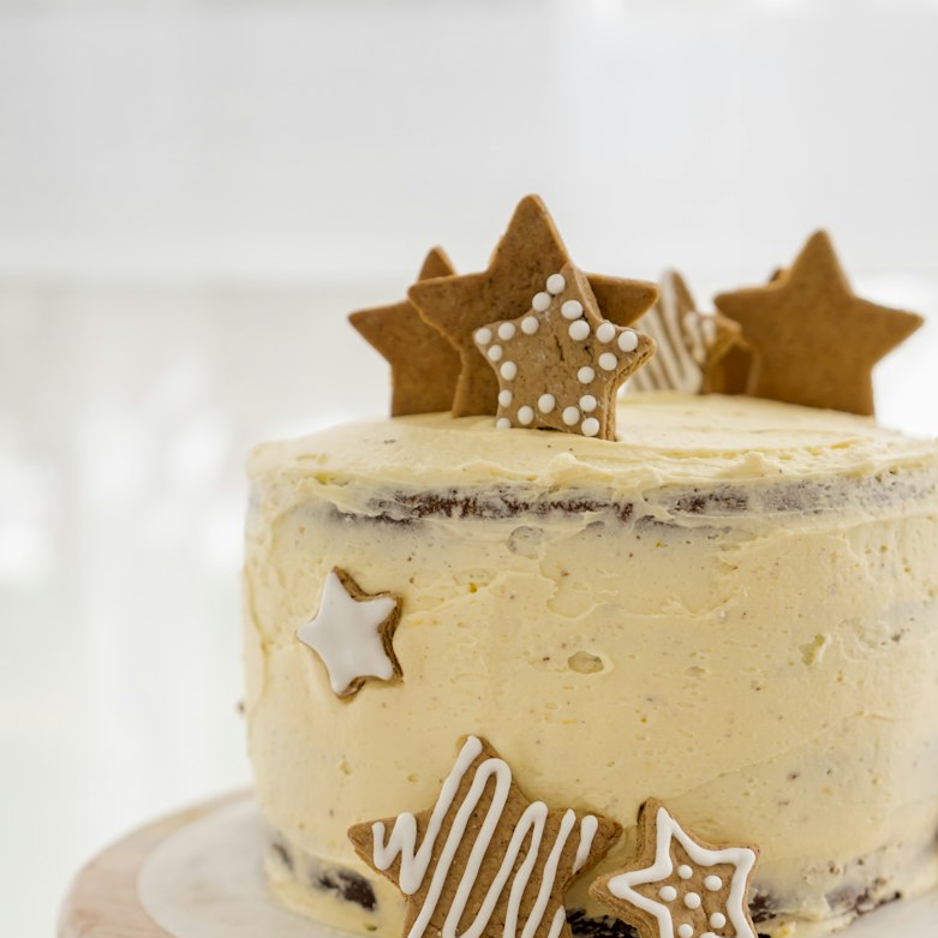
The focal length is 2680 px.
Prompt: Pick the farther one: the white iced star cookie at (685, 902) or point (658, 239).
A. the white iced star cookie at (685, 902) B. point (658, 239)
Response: B

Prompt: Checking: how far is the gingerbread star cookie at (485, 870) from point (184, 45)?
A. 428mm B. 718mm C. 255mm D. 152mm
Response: A

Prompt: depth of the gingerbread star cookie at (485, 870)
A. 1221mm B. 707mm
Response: B

